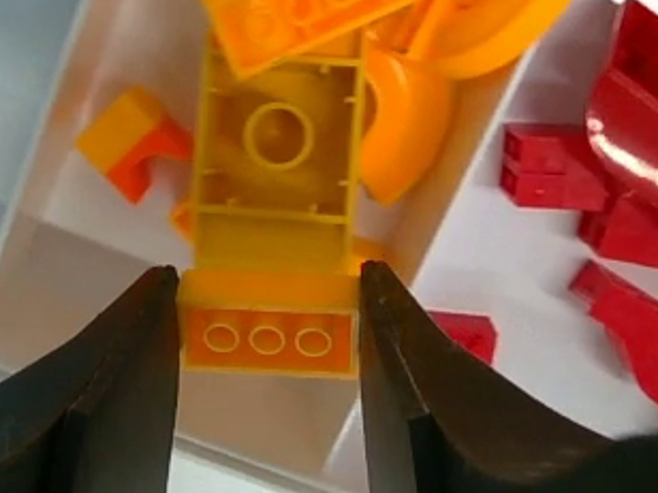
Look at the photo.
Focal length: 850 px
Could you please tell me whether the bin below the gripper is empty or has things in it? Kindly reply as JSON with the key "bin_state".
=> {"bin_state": "has things in it"}
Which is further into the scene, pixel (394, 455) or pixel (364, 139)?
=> pixel (364, 139)
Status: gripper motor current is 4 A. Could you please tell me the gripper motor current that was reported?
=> The reported gripper motor current is 4 A.
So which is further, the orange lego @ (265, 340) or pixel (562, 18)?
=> pixel (562, 18)
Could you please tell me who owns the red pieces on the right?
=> I'm sorry, but the photo can't show who owns the red pieces.
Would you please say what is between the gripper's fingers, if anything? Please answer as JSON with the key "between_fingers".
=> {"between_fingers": "an orange toy brick"}
